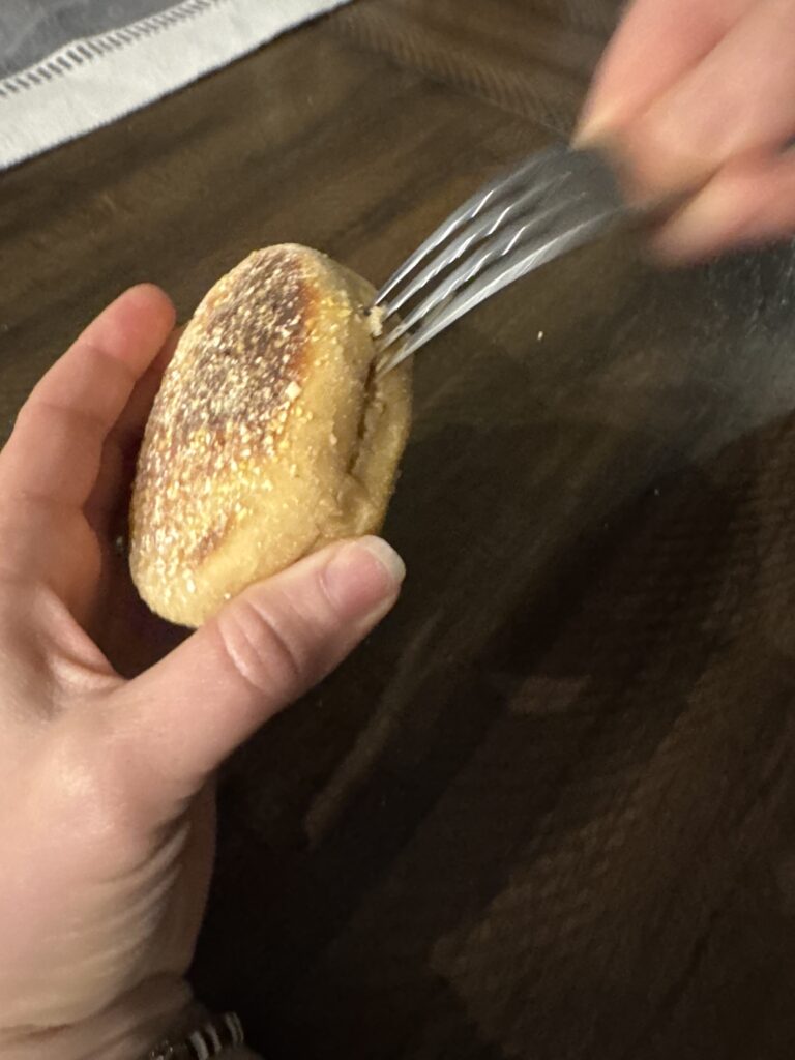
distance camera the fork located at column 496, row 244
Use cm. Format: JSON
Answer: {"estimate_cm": 30.9}
